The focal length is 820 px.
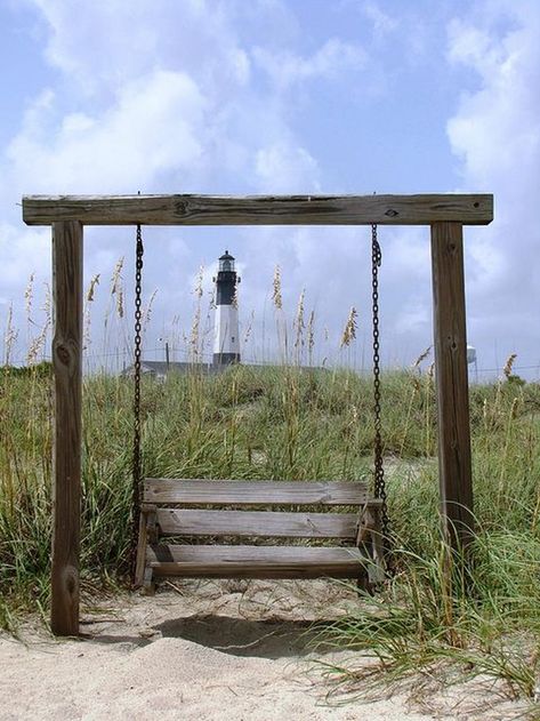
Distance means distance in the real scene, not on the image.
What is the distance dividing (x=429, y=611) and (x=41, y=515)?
2543mm

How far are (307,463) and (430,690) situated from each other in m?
3.10

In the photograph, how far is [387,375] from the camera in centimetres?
1100

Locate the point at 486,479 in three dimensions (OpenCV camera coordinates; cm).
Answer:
(152, 83, 576)

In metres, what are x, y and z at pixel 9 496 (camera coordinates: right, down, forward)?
(-1.57, 0.82, 4.96)

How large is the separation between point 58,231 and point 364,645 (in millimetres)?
2581

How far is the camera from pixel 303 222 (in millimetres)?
4418

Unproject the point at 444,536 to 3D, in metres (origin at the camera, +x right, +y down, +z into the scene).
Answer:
(0.88, 0.89, 4.15)

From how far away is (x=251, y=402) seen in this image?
9.10 metres

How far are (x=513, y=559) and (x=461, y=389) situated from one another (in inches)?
35.5

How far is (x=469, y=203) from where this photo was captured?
14.5 feet

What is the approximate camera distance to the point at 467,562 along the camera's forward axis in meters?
4.20

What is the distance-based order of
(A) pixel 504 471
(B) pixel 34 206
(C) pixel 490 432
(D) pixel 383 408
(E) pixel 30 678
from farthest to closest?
(D) pixel 383 408 → (C) pixel 490 432 → (A) pixel 504 471 → (B) pixel 34 206 → (E) pixel 30 678

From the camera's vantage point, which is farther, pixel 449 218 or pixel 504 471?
pixel 504 471

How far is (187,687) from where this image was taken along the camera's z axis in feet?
11.1

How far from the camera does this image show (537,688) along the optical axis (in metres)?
2.74

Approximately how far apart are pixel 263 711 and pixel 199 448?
10.1ft

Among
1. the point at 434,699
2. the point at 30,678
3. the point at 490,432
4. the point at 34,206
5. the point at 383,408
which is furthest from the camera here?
the point at 383,408

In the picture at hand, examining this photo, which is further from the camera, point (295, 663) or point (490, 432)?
point (490, 432)

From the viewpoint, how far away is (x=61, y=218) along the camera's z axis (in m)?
4.38

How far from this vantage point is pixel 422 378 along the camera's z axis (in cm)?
1001

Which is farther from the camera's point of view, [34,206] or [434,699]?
[34,206]

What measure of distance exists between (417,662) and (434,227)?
2.30 metres
